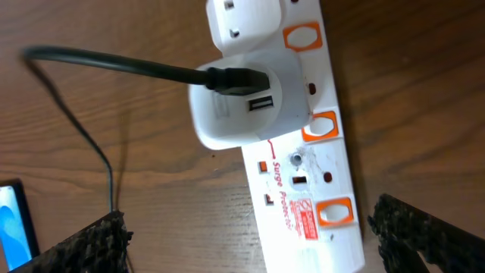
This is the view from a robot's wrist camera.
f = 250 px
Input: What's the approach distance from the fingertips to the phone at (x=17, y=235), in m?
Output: 0.169m
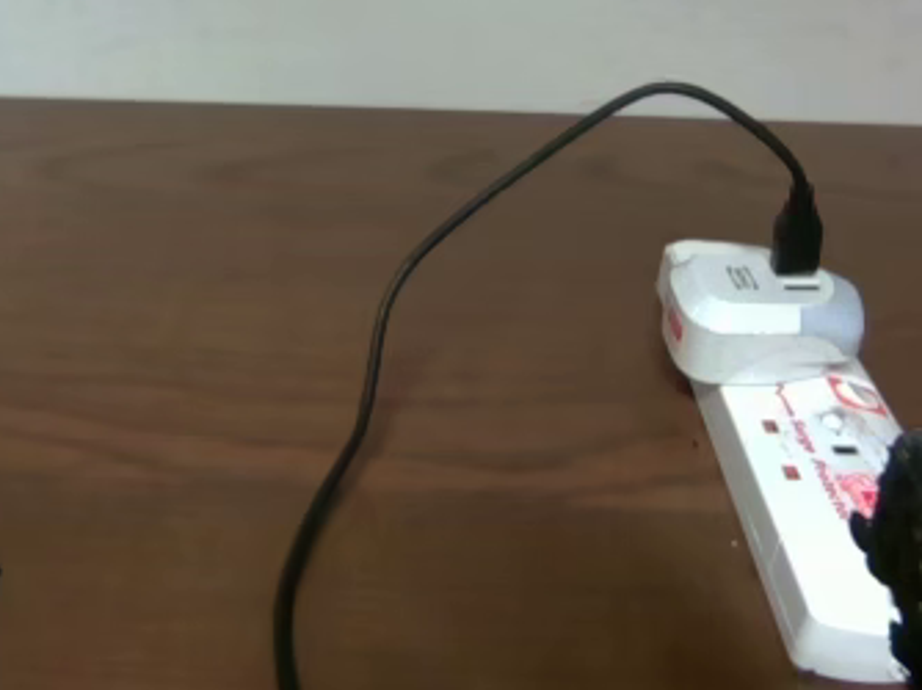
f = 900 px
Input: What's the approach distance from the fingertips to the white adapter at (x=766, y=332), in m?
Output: 0.205m
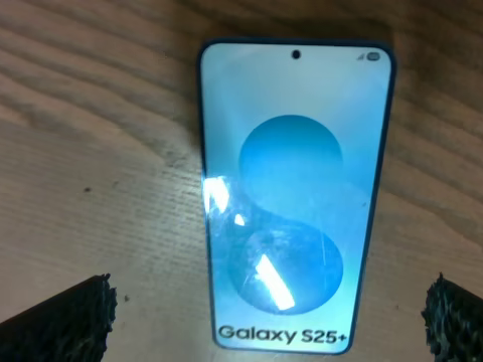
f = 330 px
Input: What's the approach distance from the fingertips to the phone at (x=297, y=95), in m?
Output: 0.057m
